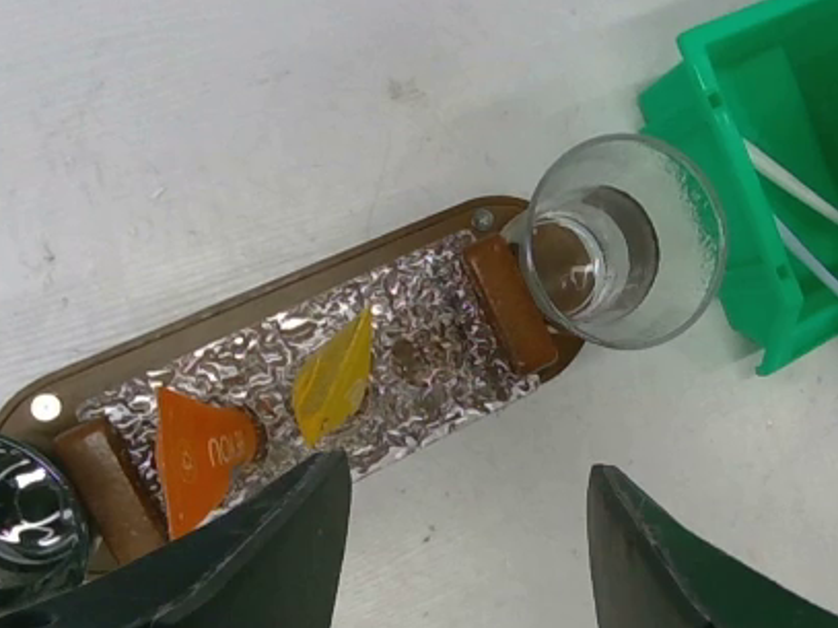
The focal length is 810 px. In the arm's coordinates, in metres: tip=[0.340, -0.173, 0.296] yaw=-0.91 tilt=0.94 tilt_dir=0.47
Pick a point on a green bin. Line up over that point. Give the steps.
Green bin: pixel (806, 75)
Spot straight below the gripper: (368, 435)
Offset right in the image: about 0.257 m
Offset up in the image: about 0.207 m
Image right, in the arm's axes = (cos(yaw), sin(yaw)) = (cos(-0.91), sin(-0.91)) = (0.614, -0.790)
Image up, in the arm's axes = (-sin(yaw), cos(yaw)) = (0.790, 0.614)
Move = offset right * image right + offset up * image up = 0.257 * (0.614, -0.790) + 0.207 * (0.790, 0.614) = (0.321, -0.076) m
New position = tip + move = (0.340, -0.173) + (0.321, -0.076) = (0.661, -0.249) m
Length of the move = sqrt(0.321^2 + (-0.076)^2) = 0.330 m
Already lined up (within 0.02 m)? 0.330 >= 0.02, so no
